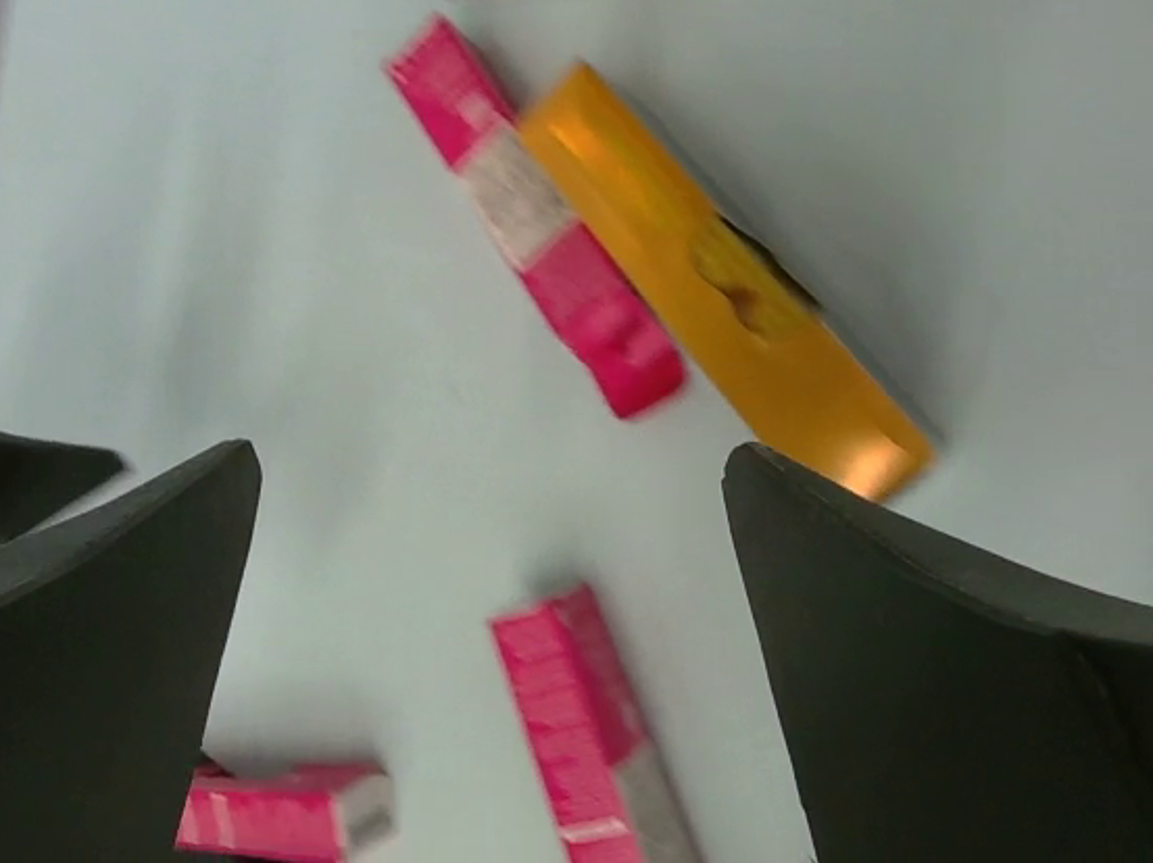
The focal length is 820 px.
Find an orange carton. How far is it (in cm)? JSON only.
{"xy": [762, 340], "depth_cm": 26.1}
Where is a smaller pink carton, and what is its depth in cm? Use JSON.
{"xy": [311, 811], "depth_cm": 38.4}
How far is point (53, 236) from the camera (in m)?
0.592
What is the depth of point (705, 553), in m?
0.319
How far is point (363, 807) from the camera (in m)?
0.385
